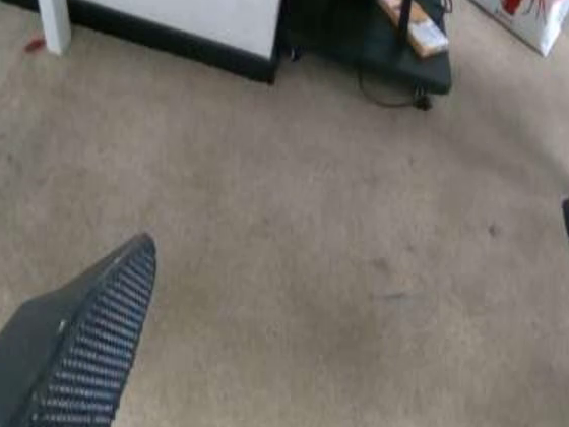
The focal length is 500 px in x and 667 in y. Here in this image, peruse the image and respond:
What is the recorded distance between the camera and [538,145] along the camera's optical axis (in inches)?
46.18

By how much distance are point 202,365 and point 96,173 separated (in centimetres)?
33.3

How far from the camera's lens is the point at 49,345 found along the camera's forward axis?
90 millimetres

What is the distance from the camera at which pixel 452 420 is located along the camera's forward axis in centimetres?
75.9

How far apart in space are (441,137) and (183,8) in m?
0.606

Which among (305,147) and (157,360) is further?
(305,147)

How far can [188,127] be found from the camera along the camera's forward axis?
0.968m

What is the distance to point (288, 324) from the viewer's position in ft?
2.593

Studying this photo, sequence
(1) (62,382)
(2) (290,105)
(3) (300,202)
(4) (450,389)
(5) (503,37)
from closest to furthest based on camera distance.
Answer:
(1) (62,382) < (4) (450,389) < (3) (300,202) < (2) (290,105) < (5) (503,37)

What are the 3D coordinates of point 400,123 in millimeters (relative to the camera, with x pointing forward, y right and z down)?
(1107, 270, -153)

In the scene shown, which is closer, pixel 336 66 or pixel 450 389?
pixel 450 389

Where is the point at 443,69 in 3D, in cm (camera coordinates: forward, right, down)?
(112.3, 37.6, -25.1)

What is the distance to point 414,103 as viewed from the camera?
3.781ft

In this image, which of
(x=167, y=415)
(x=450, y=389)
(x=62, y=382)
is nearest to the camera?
(x=62, y=382)

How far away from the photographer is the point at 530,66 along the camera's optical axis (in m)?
1.360

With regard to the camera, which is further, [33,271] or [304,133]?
[304,133]

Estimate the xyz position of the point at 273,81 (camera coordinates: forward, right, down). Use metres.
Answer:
(1.087, -0.019, -0.217)

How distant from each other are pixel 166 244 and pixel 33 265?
0.635ft

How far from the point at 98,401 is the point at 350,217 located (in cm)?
84.8

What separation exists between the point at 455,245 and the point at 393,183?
0.505 ft

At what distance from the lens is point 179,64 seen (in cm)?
105.5

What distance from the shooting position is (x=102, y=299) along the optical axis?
102 millimetres

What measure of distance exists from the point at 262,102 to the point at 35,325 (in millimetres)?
970
